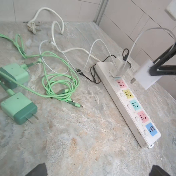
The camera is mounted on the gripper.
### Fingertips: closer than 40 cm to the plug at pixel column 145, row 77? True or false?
True

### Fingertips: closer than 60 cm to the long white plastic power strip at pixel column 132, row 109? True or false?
True

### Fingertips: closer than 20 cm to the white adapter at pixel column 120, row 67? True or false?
False

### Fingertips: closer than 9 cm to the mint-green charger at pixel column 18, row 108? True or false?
False

